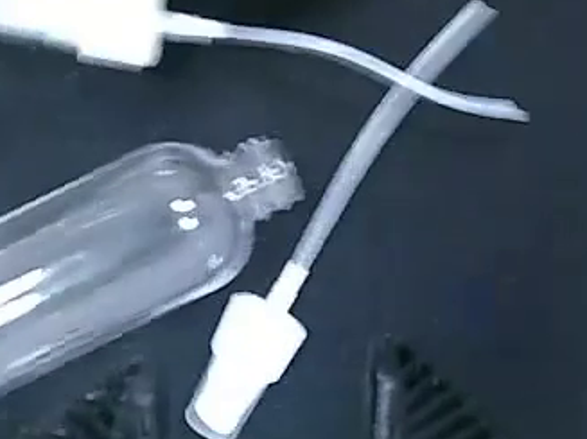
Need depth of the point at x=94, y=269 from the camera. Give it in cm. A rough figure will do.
22 centimeters.
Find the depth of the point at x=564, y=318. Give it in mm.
Roughly 279 millimeters.
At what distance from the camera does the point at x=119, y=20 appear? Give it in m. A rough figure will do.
0.21 meters.
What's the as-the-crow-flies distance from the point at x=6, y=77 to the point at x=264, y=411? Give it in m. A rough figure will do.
roughly 0.13 meters
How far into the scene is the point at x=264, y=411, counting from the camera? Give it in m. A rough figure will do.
Close to 0.26 meters.
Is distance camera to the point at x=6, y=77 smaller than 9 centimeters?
No
